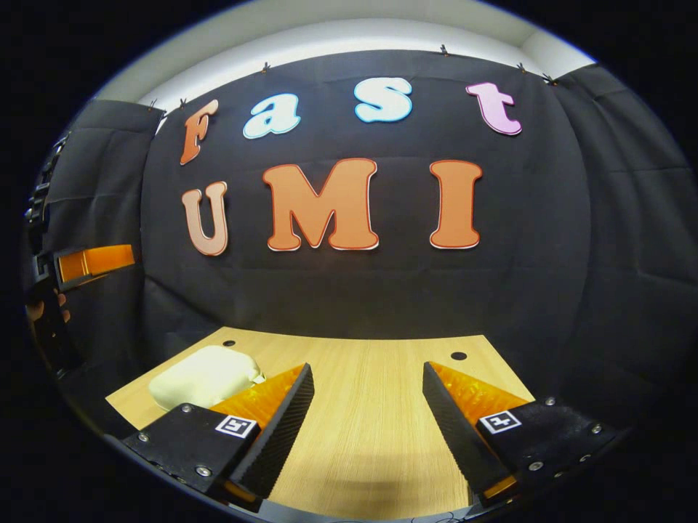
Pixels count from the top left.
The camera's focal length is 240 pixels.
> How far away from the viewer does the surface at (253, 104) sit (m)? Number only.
0.613
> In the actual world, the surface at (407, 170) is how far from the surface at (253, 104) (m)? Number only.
0.630
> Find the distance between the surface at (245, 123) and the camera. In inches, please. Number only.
25.1
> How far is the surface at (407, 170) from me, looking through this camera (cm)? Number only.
61.5
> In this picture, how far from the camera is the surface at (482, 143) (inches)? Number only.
21.6
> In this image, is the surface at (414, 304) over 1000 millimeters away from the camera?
no
